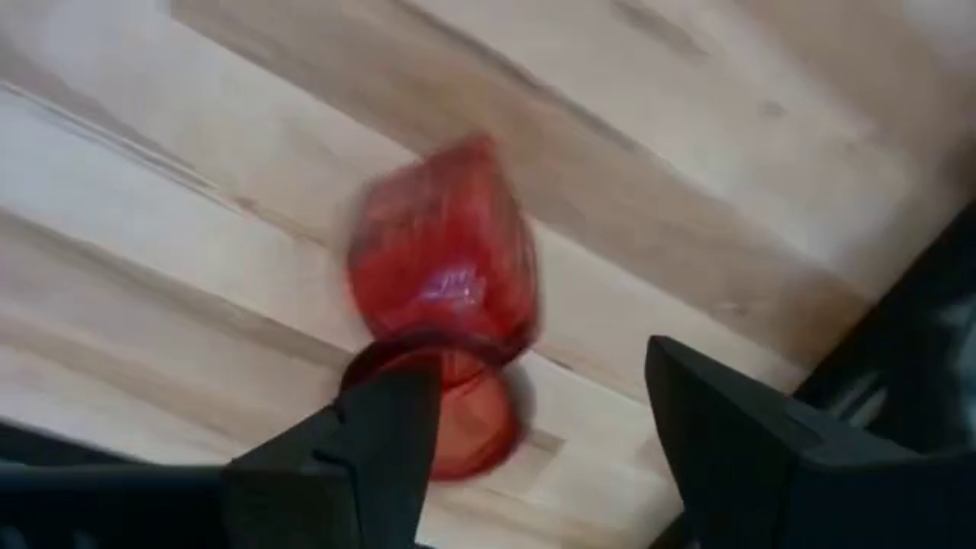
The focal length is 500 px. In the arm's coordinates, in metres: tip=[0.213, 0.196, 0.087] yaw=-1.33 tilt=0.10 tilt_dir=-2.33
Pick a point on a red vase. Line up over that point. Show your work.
Red vase: pixel (444, 290)
Where the gripper would land: (512, 215)
Error right in the picture: about -0.023 m
Error up in the picture: about 0.008 m (measured in the arm's xy plane; from this camera angle, the point appears below the landing spot)
Picture right, in the arm's axes = (cos(yaw), sin(yaw)) = (cos(-1.33), sin(-1.33)) = (0.238, -0.971)
Picture up, in the arm's axes = (-sin(yaw), cos(yaw)) = (0.971, 0.238)
Move = error right * picture right + error up * picture up = -0.023 * (0.238, -0.971) + 0.008 * (0.971, 0.238) = (0.002, 0.024) m
New position = tip + move = (0.213, 0.196) + (0.002, 0.024) = (0.215, 0.220) m
Length of the move = sqrt(0.002^2 + 0.024^2) = 0.024 m
Lined up before moving (within 0.02 m)? 0.024 >= 0.02, so no
